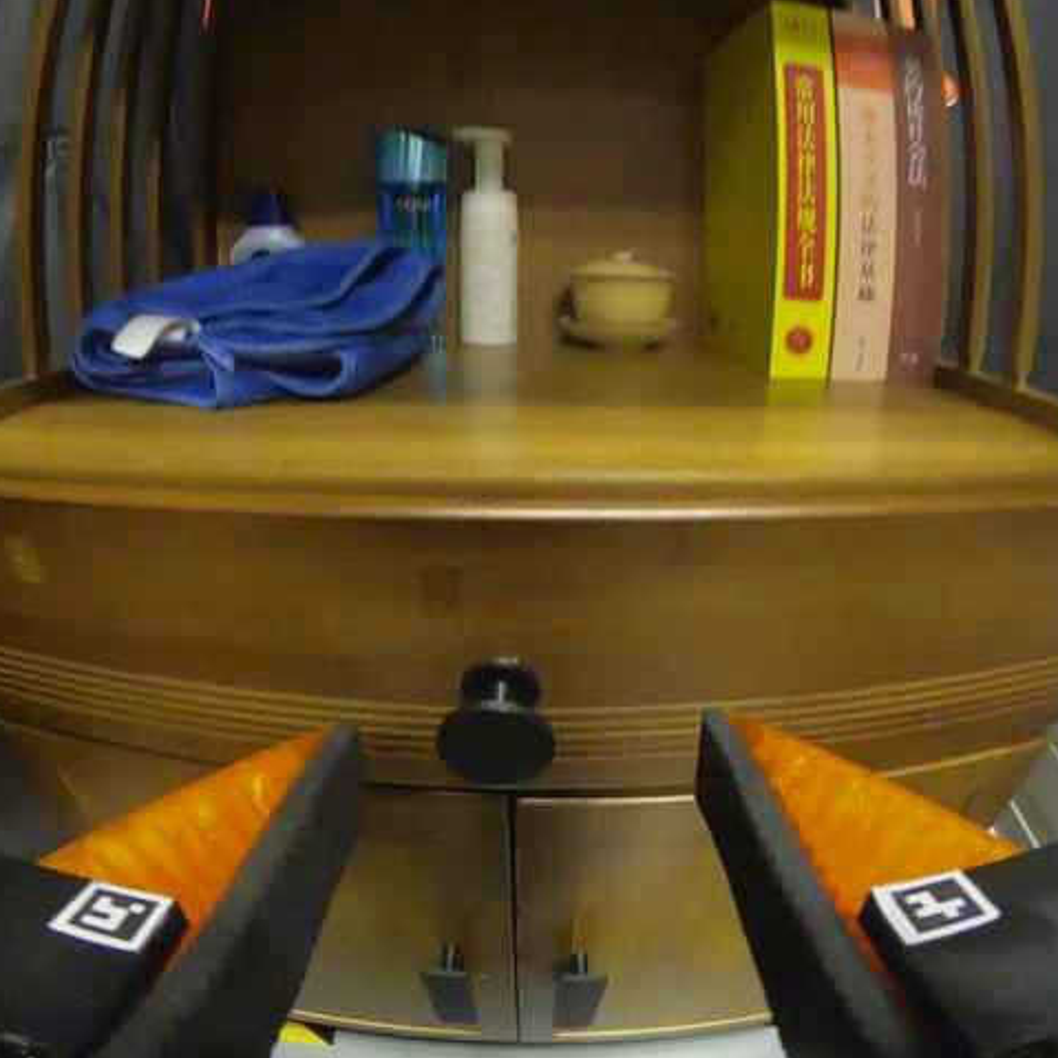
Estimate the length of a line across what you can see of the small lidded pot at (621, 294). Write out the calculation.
Physical size ≈ 7.8 cm
Edge pixels: (562, 299), (672, 299)
Apparent size = 672 − 562 = 110 px
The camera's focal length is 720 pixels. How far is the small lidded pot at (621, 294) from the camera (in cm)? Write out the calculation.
Depth = focal length × physical size / apparent size = 720 × 7.8 / 110 = 51.1 cm
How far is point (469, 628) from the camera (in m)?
0.250
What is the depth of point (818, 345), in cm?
41.3
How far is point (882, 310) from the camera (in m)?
0.404
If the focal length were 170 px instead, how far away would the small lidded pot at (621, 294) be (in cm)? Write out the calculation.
Depth = focal length × physical size / apparent size = 170 × 7.8 / 110 = 12.1 cm
